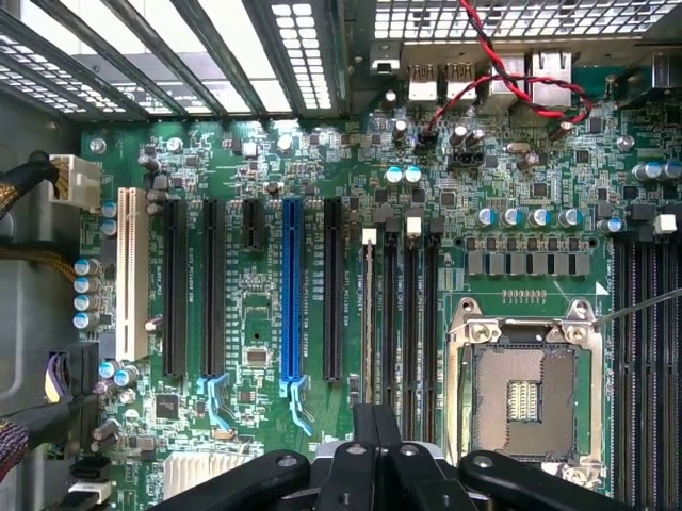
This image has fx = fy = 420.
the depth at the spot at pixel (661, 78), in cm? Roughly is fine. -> 18
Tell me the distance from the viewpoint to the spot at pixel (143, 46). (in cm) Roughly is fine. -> 15
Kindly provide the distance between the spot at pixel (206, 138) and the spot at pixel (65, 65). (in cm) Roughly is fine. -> 7
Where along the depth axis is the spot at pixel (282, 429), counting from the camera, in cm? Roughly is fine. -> 22
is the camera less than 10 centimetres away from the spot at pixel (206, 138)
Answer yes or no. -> no
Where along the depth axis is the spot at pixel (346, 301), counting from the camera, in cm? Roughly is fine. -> 21
